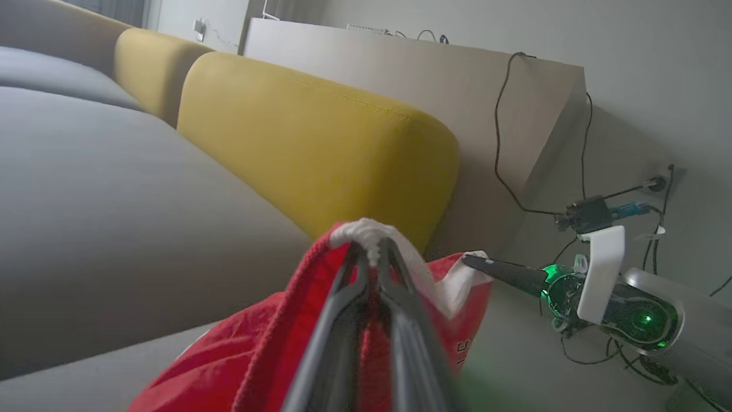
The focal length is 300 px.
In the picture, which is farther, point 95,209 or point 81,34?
point 81,34

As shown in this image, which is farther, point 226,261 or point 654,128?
point 654,128

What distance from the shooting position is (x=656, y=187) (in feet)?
2.359

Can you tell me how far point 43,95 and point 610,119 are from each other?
166.9cm

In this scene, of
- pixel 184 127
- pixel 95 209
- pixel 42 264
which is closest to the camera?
pixel 42 264

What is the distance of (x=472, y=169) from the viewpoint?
753mm

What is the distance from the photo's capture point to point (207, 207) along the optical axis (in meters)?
0.558

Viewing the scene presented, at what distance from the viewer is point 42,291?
29.8 cm

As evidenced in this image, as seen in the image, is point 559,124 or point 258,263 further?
point 559,124

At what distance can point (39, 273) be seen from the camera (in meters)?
0.306

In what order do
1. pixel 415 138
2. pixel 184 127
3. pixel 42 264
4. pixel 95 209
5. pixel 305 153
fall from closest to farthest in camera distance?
pixel 42 264 < pixel 95 209 < pixel 415 138 < pixel 305 153 < pixel 184 127

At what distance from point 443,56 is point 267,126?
52.1 cm

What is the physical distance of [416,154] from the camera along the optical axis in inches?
23.22

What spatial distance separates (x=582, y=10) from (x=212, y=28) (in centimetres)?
169.0

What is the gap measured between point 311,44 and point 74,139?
32.41 inches

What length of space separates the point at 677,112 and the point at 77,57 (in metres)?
2.696

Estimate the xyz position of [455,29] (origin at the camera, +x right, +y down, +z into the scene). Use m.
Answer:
(0.323, -0.637, 1.038)

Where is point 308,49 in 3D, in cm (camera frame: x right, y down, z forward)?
(-23.1, -61.9, 115.0)

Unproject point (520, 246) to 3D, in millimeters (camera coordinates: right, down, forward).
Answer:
(478, 127, 908)

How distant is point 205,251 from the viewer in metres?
0.447

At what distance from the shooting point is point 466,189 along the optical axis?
0.759m

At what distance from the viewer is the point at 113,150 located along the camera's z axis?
645 mm

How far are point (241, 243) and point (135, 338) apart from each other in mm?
192
